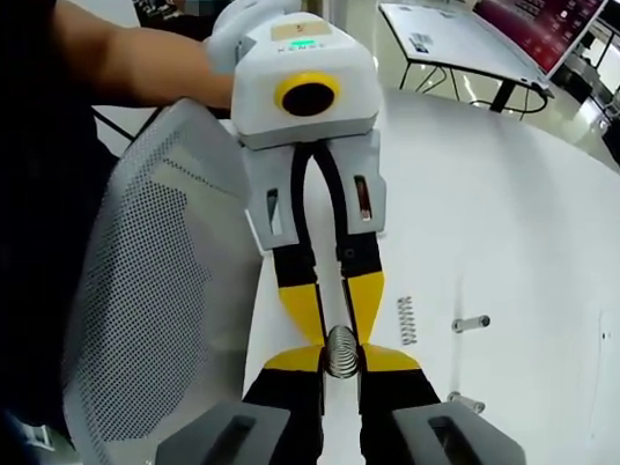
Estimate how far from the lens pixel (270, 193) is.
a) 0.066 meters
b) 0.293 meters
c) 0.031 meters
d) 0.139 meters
d
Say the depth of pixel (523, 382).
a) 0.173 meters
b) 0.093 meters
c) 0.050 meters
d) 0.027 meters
a
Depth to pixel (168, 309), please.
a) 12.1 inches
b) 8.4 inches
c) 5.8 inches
b
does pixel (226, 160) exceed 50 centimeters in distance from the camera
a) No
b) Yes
a
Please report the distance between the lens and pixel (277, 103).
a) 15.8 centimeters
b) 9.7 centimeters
b
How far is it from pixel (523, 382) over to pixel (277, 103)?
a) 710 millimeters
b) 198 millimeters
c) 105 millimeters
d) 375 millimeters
d
